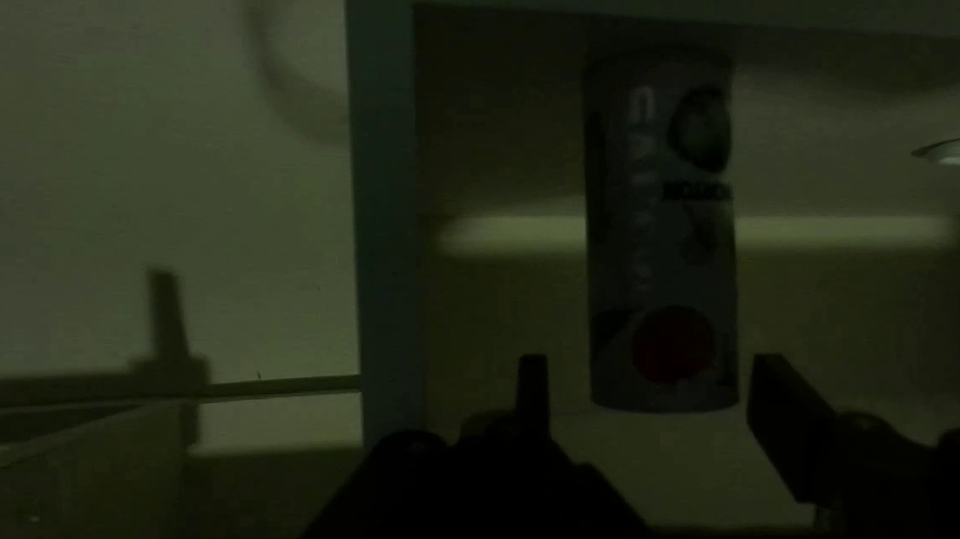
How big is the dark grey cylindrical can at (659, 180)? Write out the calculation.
Actual size ≈ 8.9 cm
Edges: (656, 50), (665, 412)
Size in the image = √((665 - 656)² + (412 - 50)²) = 362 px
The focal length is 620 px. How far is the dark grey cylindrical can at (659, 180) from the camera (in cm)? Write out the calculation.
Depth = focal length × actual size / size in the image = 620 × 8.9 / 362 = 15.2 cm
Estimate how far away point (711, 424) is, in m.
0.539
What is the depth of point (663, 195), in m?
0.153
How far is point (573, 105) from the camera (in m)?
0.198
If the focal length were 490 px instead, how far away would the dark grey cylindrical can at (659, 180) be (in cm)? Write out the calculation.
Depth = focal length × actual size / size in the image = 490 × 8.9 / 362 = 12.0 cm
